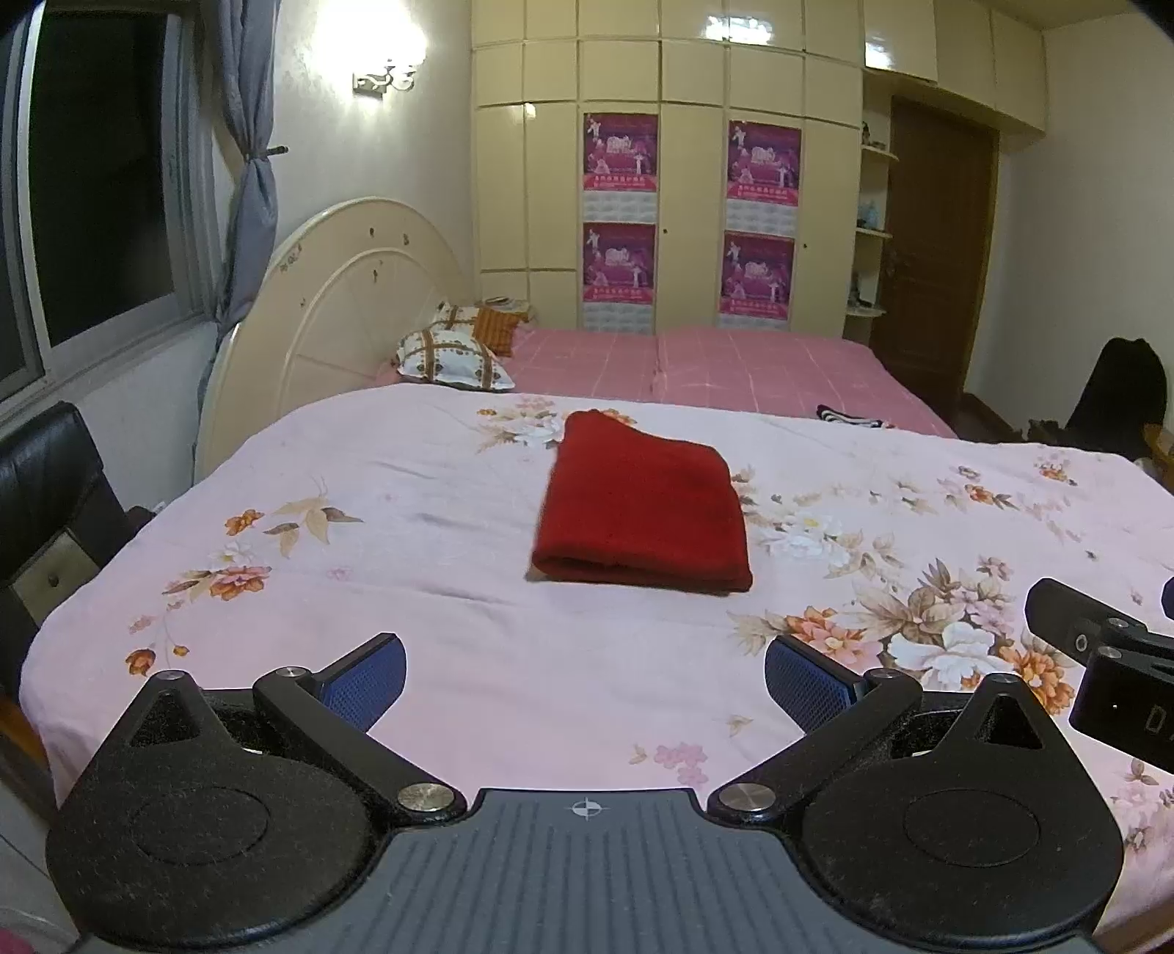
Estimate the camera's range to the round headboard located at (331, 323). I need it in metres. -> 1.541 m
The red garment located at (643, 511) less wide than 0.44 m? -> yes
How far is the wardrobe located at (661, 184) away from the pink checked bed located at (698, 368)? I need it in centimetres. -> 143.7 cm
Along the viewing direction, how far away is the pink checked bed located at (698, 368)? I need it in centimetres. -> 182.4 cm
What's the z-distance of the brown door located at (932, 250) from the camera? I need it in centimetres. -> 283.7 cm
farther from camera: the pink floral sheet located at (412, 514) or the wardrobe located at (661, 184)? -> the wardrobe
